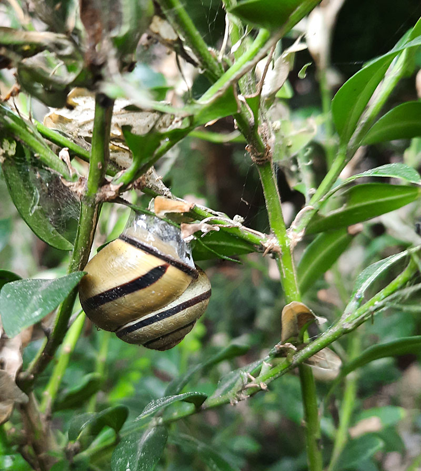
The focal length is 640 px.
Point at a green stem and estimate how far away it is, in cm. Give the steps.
Position in the image: (79, 239)
Endpoints: (29, 390), (111, 102)
Apparent size = sqrt((111 - 29)^2 + (390 - 102)^2) = 299 px
Physical size: about 4.3 cm
Depth = focal length * physical size / apparent size = 640 * 4.3 / 299 = 9.2 cm
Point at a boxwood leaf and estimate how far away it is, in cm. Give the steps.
Position in the image: (357, 95)
Endpoints: (336, 130), (387, 54)
Apparent size = sqrt((387 - 336)^2 + (130 - 54)^2) = 92 px
Physical size: about 1.5 cm
Depth = focal length * physical size / apparent size = 640 * 1.5 / 92 = 10.4 cm
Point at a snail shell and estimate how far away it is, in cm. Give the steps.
Position in the image: (145, 285)
Endpoints: (132, 213), (159, 349)
Apparent size = sqrt((159 - 132)^2 + (349 - 213)^2) = 139 px
Physical size: about 2.2 cm
Depth = focal length * physical size / apparent size = 640 * 2.2 / 139 = 10.1 cm
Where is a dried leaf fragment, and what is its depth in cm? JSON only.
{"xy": [296, 320], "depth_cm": 9.7}
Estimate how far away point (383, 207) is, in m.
0.109
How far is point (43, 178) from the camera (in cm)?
10.6
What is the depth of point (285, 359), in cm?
10.0
